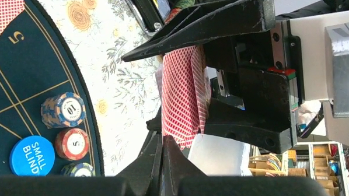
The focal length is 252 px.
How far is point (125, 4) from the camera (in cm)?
46.9
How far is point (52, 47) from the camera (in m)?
0.323
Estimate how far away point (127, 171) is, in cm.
8.8
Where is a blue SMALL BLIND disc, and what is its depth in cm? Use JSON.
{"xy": [32, 156], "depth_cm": 27.8}
